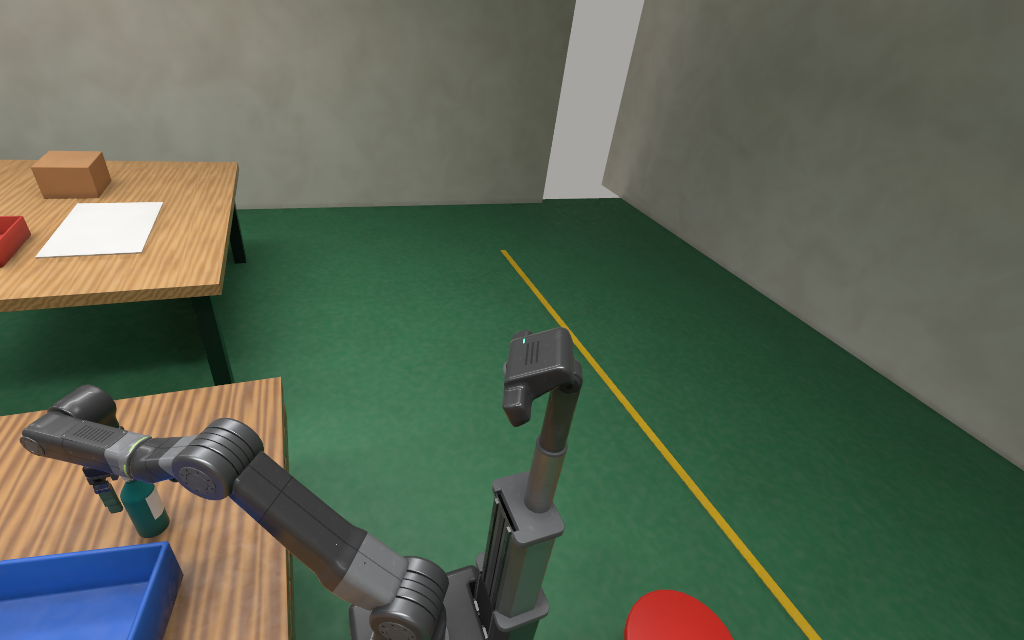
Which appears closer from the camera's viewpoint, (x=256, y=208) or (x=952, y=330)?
(x=952, y=330)

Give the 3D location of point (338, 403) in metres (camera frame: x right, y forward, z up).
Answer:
(-0.981, 2.736, -0.472)

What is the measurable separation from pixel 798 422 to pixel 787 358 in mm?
758

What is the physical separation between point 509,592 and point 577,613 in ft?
4.146

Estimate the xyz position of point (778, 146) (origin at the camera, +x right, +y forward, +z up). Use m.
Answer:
(2.349, 4.266, 1.529)

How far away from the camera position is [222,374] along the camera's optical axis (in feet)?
8.387

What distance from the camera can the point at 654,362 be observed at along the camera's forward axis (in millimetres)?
3449

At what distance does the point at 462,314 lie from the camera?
11.960 feet

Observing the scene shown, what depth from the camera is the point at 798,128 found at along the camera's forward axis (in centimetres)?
408.0

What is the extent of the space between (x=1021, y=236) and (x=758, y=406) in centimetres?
179.9

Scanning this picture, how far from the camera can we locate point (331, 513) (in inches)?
33.73

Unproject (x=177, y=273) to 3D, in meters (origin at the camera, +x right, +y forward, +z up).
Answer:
(-1.558, 2.255, 0.217)

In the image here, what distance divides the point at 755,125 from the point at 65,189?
516.0 centimetres

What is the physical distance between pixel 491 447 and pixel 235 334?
1.844 meters

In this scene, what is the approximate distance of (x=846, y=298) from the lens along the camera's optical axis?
387.1 cm

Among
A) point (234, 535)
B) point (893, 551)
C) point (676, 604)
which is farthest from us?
point (893, 551)

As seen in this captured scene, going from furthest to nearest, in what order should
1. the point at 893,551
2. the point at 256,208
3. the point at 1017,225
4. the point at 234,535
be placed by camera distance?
the point at 256,208 → the point at 1017,225 → the point at 893,551 → the point at 234,535

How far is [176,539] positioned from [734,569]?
218.0 cm

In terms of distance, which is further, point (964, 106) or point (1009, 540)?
point (964, 106)

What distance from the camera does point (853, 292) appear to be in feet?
12.521

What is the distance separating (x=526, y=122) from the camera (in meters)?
5.249

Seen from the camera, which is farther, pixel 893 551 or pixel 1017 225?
pixel 1017 225

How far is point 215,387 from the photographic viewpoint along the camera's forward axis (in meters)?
1.669
